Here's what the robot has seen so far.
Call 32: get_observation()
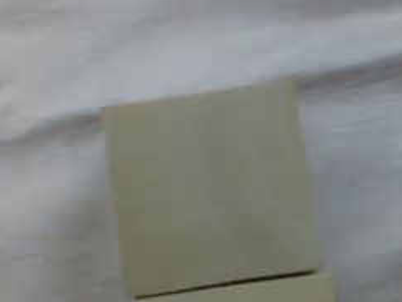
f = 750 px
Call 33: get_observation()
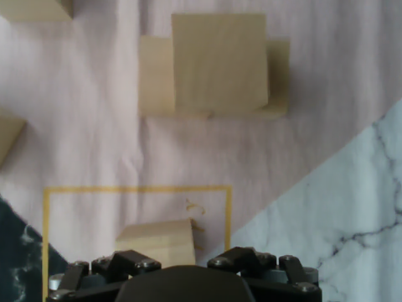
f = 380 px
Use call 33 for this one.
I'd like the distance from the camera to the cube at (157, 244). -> About 0.293 meters
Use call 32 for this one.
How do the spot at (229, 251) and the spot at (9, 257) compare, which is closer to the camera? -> The spot at (229, 251)
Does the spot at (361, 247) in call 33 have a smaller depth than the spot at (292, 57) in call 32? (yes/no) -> No
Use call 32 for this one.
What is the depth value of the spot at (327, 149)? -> About 0.286 meters
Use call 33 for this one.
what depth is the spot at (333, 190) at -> About 0.358 meters
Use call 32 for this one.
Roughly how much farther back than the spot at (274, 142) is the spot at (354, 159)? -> About 0.059 meters
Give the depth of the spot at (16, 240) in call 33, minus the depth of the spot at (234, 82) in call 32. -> 0.056 meters
